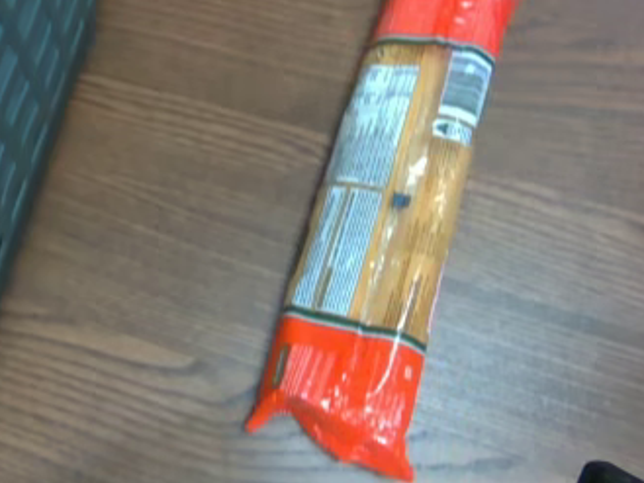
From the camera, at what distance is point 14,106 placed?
0.306 meters

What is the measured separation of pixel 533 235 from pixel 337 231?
123mm

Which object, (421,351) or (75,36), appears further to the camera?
(75,36)

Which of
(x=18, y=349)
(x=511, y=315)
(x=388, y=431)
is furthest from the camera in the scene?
(x=511, y=315)

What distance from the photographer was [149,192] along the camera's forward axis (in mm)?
390

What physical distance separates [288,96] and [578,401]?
250 mm

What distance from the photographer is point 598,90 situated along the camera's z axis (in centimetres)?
43.9

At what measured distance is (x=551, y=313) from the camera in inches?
15.22

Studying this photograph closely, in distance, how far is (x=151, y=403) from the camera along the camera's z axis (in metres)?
0.349

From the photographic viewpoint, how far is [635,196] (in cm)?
41.6

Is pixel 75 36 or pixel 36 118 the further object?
pixel 75 36

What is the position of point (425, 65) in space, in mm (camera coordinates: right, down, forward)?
(58, -101, 386)

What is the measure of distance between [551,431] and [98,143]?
0.318 metres

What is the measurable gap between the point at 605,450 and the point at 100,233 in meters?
0.312

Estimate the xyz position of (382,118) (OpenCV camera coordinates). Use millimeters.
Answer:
(33, -70, 378)

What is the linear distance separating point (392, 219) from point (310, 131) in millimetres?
93

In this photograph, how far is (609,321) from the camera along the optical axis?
388mm

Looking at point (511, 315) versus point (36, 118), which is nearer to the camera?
point (36, 118)

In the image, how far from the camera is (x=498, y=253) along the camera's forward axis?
1.300ft

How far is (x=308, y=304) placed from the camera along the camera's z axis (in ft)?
1.138

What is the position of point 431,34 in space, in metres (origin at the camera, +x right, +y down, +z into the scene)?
(0.062, -0.121, 0.392)

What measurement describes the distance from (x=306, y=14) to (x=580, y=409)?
0.982 ft

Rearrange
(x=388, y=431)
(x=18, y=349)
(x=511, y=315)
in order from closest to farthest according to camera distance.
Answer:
(x=388, y=431) < (x=18, y=349) < (x=511, y=315)
